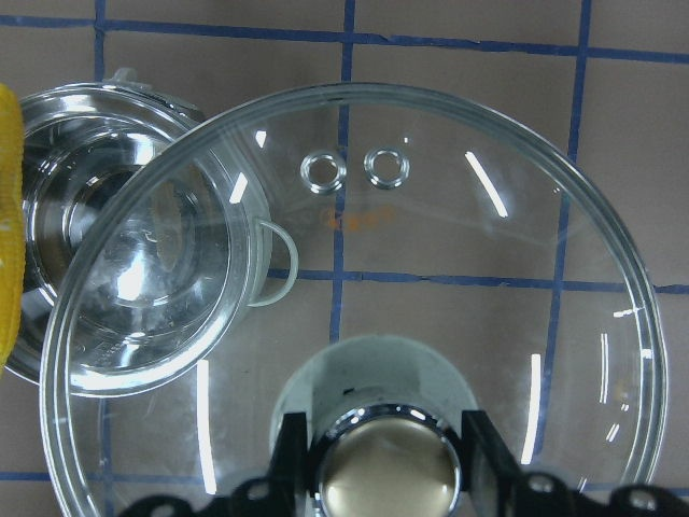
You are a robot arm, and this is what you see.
How long is the lid at (448, 236) from one end to the other? Roughly is fine.
Answer: 9 in
Give me the range from the camera to the corn at (11, 112). Roughly is fine.
Answer: 12 in
How far into the scene is the lid at (448, 236), counting from the camera? Roughly is fine.
Answer: 21 in
